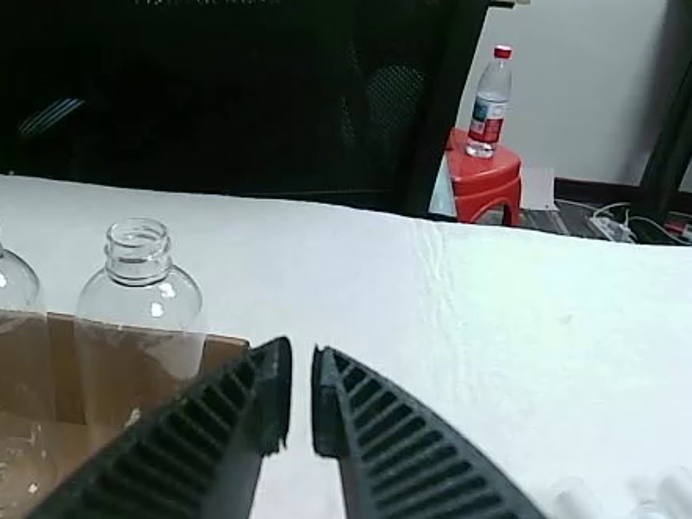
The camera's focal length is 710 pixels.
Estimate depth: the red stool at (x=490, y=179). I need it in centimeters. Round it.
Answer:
Approx. 141 centimeters
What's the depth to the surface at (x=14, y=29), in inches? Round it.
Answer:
Approx. 21 inches
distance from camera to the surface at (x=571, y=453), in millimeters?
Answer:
Approx. 306 millimeters
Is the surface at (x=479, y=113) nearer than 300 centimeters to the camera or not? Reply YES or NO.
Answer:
YES
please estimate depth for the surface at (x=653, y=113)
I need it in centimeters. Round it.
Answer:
Approx. 211 centimeters
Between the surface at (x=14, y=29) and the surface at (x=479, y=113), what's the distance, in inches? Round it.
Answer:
Approx. 39 inches
